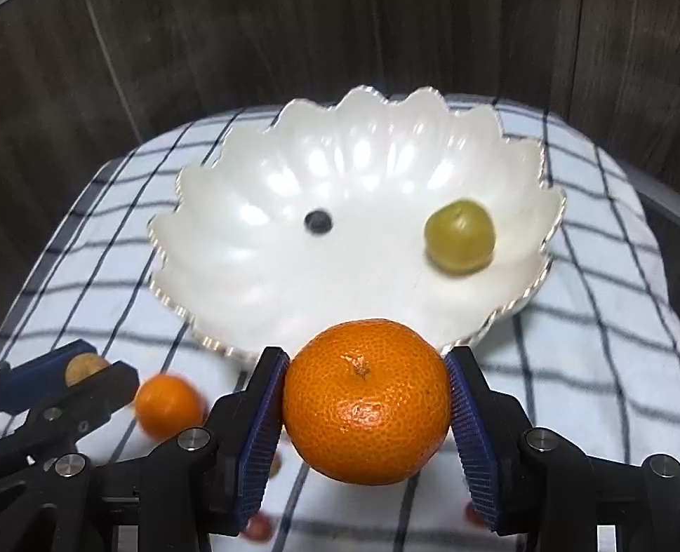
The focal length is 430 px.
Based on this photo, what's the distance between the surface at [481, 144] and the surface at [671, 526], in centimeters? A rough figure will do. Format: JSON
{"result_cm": 32}
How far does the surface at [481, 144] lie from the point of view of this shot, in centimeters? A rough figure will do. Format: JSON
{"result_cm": 32}
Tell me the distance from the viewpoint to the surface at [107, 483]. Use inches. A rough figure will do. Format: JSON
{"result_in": 3}
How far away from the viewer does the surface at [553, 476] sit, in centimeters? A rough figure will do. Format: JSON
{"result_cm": 6}
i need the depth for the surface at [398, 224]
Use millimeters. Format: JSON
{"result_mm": 337}
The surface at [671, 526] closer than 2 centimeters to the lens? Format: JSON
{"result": false}
